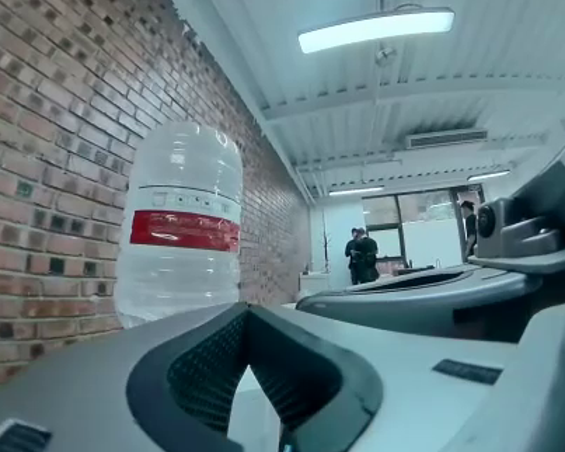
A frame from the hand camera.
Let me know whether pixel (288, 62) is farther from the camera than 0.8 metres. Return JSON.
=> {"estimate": true}
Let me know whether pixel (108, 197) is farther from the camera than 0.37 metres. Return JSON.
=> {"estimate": true}
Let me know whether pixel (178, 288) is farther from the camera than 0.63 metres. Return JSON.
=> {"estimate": false}
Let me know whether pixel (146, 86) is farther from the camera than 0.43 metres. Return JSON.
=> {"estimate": true}
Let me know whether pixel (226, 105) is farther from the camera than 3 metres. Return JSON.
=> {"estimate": false}
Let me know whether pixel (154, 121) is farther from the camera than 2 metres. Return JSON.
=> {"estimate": false}
